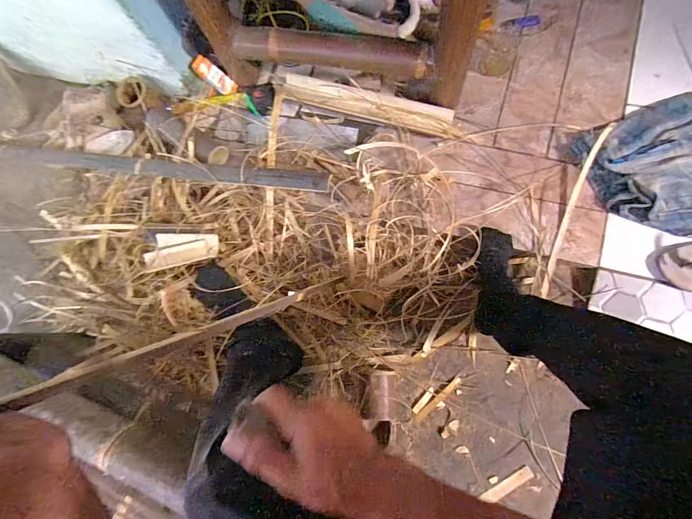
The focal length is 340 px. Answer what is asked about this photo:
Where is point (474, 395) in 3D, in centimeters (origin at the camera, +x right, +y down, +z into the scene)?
(28.6, 30.2, 76.5)

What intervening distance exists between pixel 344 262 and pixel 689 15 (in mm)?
1134

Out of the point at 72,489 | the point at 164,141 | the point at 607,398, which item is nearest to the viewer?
the point at 72,489

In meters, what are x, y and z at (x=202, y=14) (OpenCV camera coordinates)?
(-0.307, -0.522, 0.734)

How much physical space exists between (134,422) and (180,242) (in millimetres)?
414

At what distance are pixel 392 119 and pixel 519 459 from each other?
81.8 cm

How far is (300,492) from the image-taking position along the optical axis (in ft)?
0.904

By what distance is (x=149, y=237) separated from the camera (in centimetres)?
82.2

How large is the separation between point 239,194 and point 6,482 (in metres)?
0.811

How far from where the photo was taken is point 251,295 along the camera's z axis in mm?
796

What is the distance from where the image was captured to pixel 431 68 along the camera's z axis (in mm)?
744

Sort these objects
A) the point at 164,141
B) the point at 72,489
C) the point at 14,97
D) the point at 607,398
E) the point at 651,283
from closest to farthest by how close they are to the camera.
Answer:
the point at 72,489
the point at 607,398
the point at 651,283
the point at 164,141
the point at 14,97

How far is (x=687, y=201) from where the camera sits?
706 millimetres

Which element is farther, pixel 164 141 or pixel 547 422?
pixel 164 141

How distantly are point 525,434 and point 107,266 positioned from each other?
1055 mm

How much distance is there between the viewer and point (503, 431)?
2.450 ft

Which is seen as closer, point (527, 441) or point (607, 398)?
point (607, 398)

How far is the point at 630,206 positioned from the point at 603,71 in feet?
1.123

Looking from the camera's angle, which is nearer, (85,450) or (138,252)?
(85,450)

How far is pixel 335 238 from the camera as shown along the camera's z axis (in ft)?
2.813

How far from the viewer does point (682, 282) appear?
2.313 feet

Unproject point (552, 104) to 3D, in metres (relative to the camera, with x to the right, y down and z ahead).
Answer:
(0.493, -0.370, 0.822)

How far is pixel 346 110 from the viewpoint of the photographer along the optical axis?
87.4 centimetres
